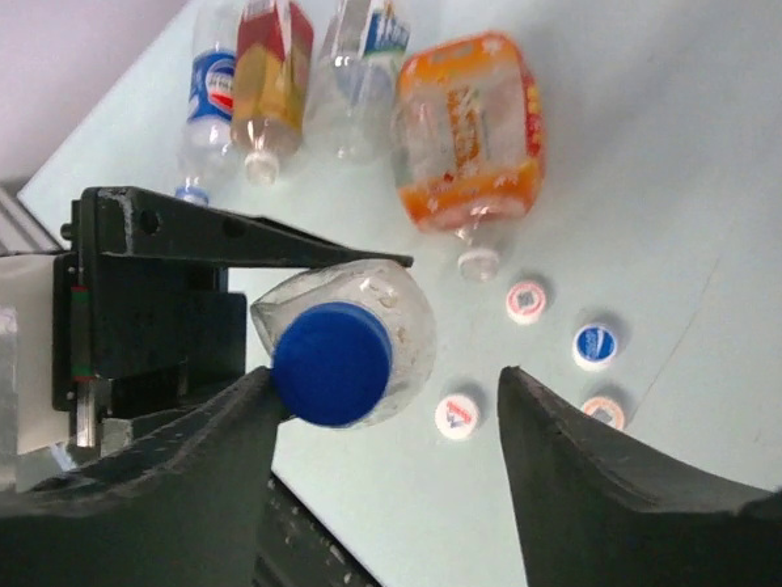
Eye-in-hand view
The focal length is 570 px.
**Measuring horizontal pixel position from the image's left edge, is the blue cap at pixel (333, 353) farther from that edge than the orange bottle at pixel (468, 150)?**
No.

**Reading this image like a line of Arabic text, which would you reach first, the orange bottle at pixel (468, 150) or the blue cap at pixel (333, 353)?**
The orange bottle.

